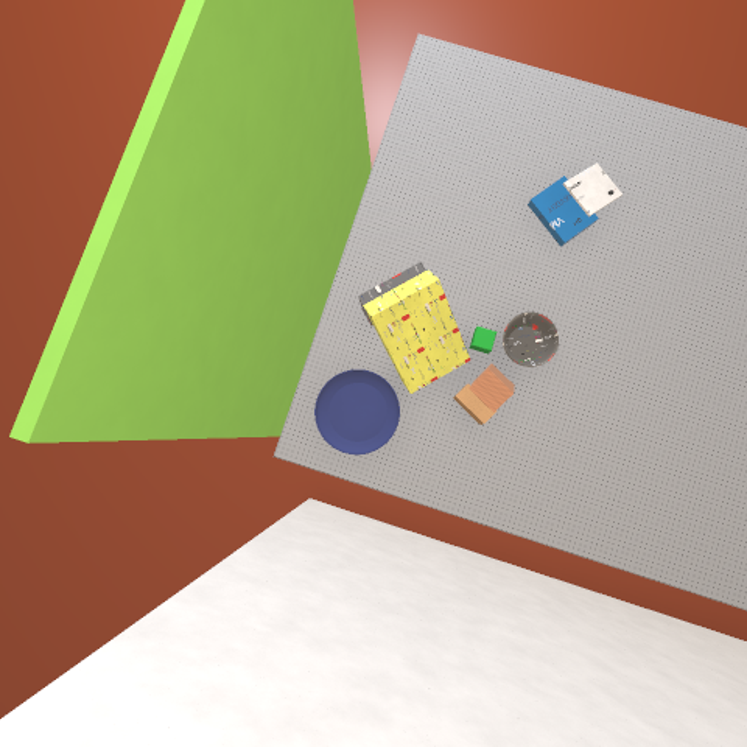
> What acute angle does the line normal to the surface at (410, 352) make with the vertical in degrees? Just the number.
41
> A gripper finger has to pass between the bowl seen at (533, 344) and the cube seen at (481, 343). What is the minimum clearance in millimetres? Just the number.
11
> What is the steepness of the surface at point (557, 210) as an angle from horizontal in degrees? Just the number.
0
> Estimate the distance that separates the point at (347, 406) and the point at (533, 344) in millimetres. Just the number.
355
